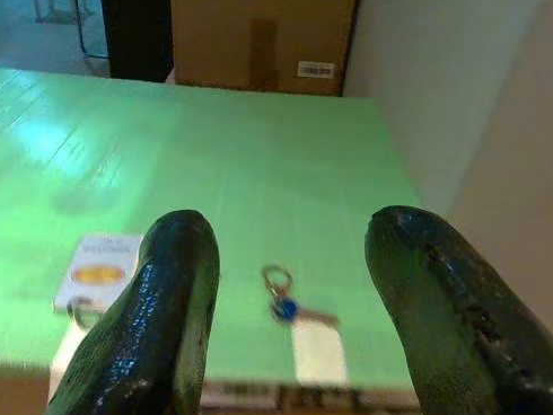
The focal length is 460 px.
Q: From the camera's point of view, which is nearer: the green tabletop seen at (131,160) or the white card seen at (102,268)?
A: The white card
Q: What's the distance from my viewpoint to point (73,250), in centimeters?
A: Around 35.7 cm
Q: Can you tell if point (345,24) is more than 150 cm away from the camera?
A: No
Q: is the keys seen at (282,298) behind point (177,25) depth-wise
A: No
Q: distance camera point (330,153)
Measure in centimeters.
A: Around 52.2 cm
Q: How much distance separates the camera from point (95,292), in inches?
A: Around 12.8 in
